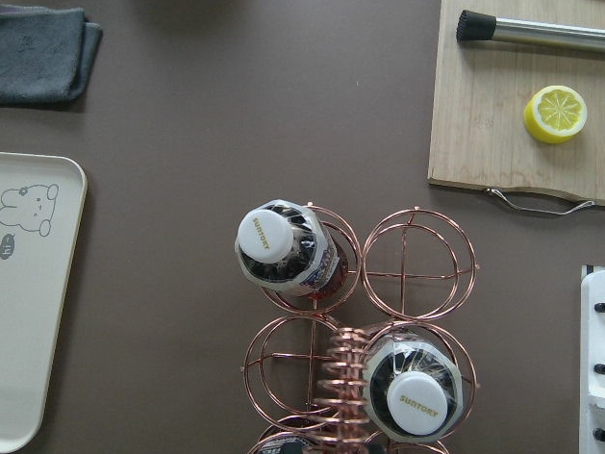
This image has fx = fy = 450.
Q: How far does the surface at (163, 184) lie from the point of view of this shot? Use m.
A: It's roughly 0.498m from the lens.
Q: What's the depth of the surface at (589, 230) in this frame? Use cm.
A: Roughly 47.8cm.
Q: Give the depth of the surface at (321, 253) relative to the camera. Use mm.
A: Roughly 315mm.
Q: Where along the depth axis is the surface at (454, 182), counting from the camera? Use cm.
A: Looks like 47.8cm.
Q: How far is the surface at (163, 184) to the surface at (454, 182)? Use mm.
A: It comes to 317mm.
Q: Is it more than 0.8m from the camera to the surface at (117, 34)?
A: Nope.
